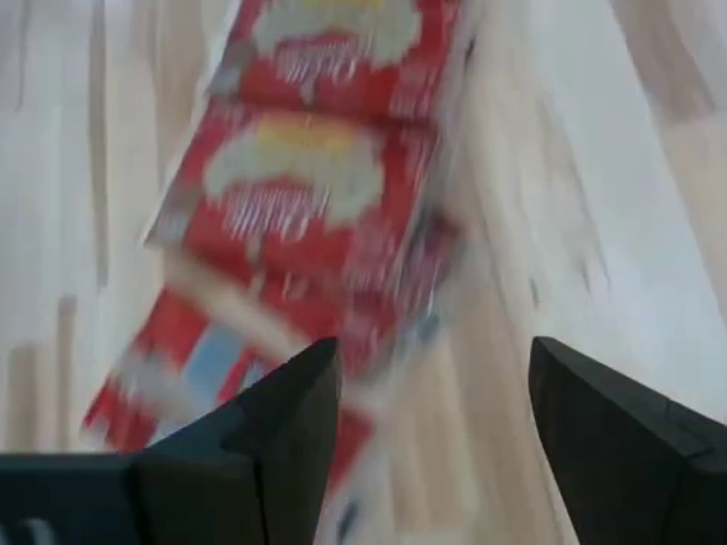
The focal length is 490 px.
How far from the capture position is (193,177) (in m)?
0.31

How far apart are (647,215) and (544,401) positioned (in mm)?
175

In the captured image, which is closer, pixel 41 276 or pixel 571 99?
pixel 571 99

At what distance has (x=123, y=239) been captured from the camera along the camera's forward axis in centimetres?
34.0

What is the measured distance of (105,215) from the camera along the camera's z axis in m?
0.35

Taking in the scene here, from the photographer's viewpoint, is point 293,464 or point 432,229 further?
point 432,229

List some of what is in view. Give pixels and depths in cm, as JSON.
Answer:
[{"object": "bags", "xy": [309, 167], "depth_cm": 28.6}]

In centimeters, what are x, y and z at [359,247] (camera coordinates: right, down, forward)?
(-0.2, -1.3, 26.4)

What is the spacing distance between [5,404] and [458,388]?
31.0 cm

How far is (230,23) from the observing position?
35.2cm

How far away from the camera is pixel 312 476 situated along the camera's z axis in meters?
0.08

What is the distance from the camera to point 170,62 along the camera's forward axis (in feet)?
1.19

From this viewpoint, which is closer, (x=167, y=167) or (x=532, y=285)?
(x=532, y=285)

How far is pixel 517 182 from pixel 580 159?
0.03 metres

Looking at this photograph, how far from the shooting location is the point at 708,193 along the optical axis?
0.727ft

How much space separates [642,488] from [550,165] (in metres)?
0.21

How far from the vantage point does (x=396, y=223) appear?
262 millimetres

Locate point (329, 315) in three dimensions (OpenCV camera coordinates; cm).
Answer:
(-1.8, 2.3, 26.2)
